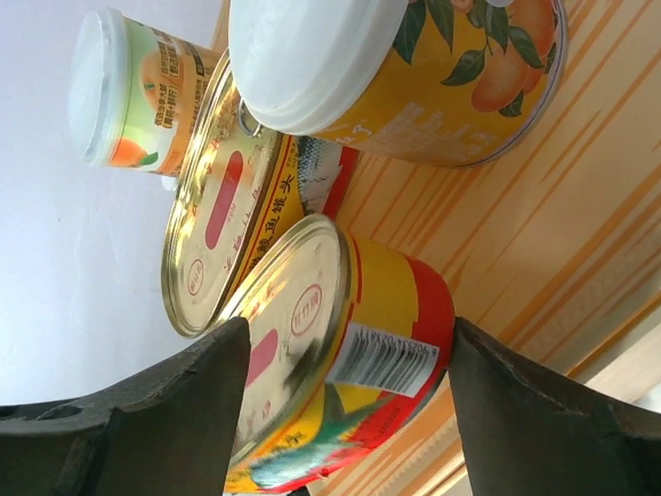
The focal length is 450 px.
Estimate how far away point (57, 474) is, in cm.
5.2
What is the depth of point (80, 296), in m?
0.650
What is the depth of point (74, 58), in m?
0.230
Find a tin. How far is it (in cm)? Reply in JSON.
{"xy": [351, 317], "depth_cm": 11.3}
